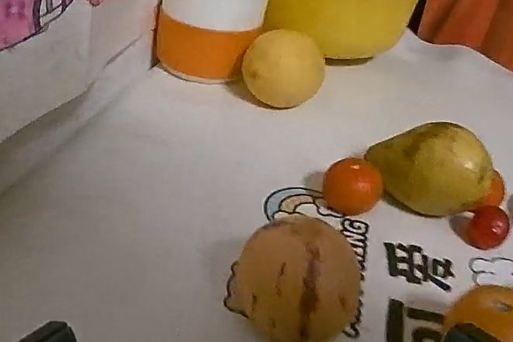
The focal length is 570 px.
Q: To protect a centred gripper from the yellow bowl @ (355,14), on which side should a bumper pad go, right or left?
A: right
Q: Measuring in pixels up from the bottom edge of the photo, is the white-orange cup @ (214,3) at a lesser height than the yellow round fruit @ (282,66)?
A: no
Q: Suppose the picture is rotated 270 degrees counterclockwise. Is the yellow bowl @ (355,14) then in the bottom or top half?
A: bottom
